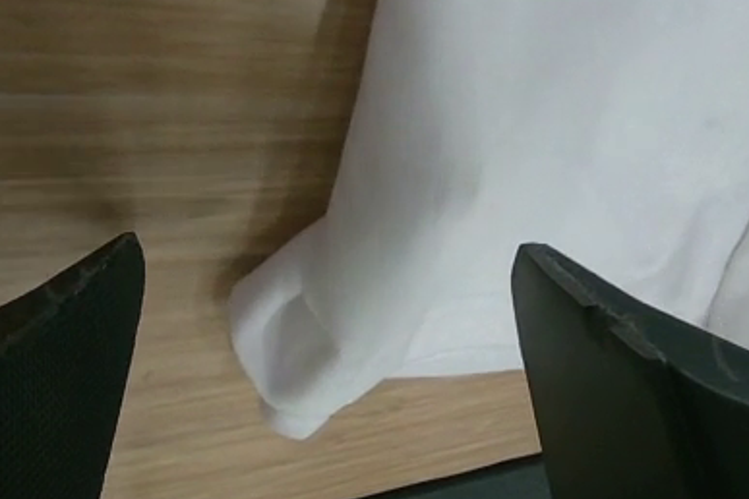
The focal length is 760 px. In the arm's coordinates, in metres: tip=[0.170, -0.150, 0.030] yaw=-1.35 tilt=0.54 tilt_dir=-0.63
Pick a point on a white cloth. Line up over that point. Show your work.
White cloth: pixel (668, 39)
Where the gripper would land: (291, 197)
Gap right in the image ~ 0.102 m
Gap up in the image ~ 0.021 m
Image right, in the arm's axes = (cos(yaw), sin(yaw)) = (cos(-1.35), sin(-1.35)) = (0.219, -0.976)
Image up, in the arm's axes = (-sin(yaw), cos(yaw)) = (0.976, 0.219)
Move = gap right * image right + gap up * image up = 0.102 * (0.219, -0.976) + 0.021 * (0.976, 0.219) = (0.043, -0.095) m
New position = tip + move = (0.170, -0.150) + (0.043, -0.095) = (0.213, -0.245) m
Length of the move = sqrt(0.043**2 + (-0.095)**2) = 0.104 m
Lined up already (within 0.02 m)? 0.104 >= 0.02, so no
